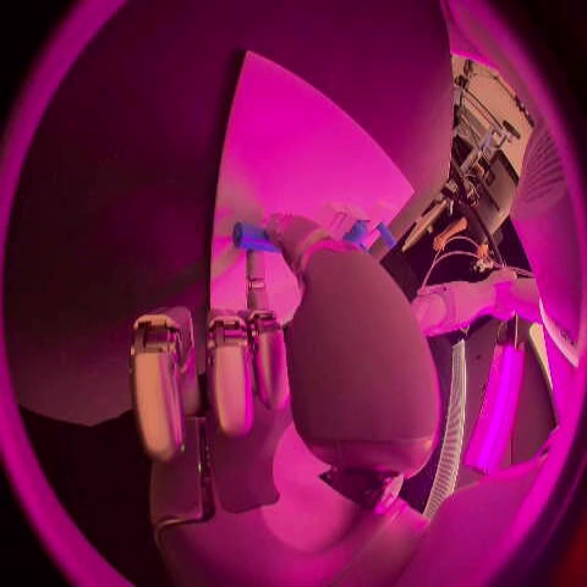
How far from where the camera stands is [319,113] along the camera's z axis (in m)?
0.078

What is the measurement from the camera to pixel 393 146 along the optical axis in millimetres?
135

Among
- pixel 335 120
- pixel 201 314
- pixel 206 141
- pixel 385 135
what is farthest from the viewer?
pixel 201 314

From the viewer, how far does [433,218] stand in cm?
118.0

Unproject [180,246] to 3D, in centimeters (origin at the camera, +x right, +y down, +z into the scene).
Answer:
(-7.7, -2.6, 9.9)

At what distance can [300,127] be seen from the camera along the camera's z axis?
81 millimetres

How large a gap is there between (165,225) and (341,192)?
0.153 metres

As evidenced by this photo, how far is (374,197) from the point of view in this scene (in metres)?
0.195

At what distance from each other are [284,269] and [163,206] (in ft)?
0.470

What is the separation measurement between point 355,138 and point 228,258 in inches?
5.22

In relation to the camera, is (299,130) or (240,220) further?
(240,220)

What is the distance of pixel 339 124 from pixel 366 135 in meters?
0.038

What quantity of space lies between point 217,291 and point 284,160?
0.114 metres

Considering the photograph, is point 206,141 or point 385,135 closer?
point 206,141

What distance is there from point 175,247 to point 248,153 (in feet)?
0.232

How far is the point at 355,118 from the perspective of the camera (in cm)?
9.0

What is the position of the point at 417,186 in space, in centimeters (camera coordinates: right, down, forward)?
(28.2, -18.8, 27.1)

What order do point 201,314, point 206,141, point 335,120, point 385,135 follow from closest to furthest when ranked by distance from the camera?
point 206,141 < point 335,120 < point 385,135 < point 201,314

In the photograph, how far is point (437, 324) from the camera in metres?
0.310

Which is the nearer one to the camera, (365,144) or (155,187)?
(155,187)

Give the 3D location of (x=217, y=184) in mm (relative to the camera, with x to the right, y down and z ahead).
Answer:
(-43, -51, 83)

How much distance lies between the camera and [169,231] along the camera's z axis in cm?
8.6

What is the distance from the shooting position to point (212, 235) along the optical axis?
108mm
